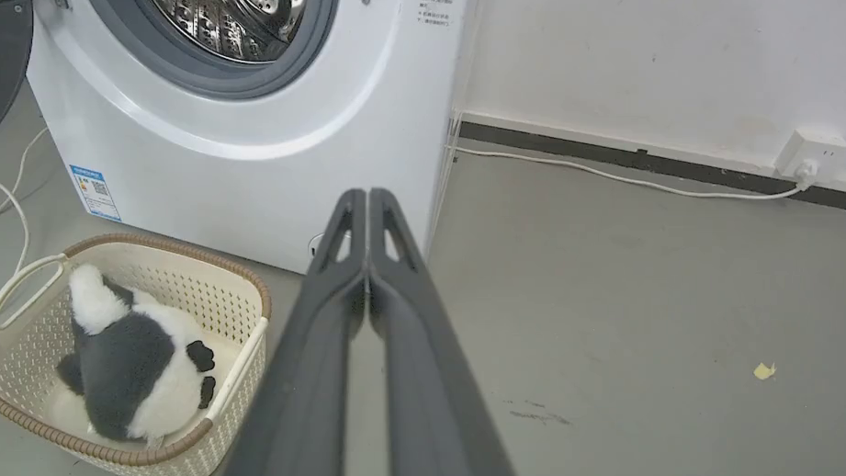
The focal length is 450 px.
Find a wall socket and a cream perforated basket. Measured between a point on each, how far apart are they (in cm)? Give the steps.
Wall socket: pixel (818, 146), depth ≈ 83.1 cm
Cream perforated basket: pixel (197, 282), depth ≈ 61.4 cm
Gap across the image ≈ 111.1 cm
Depth gap = 83.1 − 61.4 = 21.7 cm
Straight-line distance = √(gap across the image² + depth gap²) = √(111.1² + 21.7²) = 113.2 cm
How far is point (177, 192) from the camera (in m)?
0.692
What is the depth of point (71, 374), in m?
0.581
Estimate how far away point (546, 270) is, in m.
0.791
